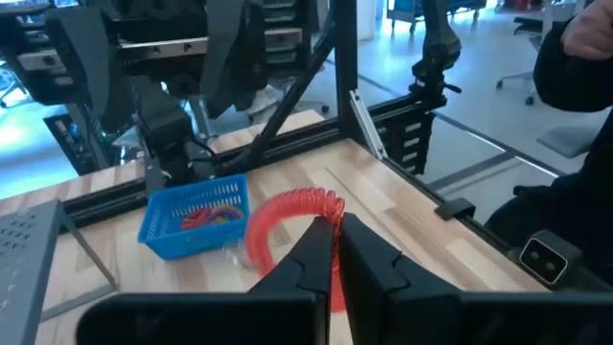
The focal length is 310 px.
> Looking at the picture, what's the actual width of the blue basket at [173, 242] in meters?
0.155 m.
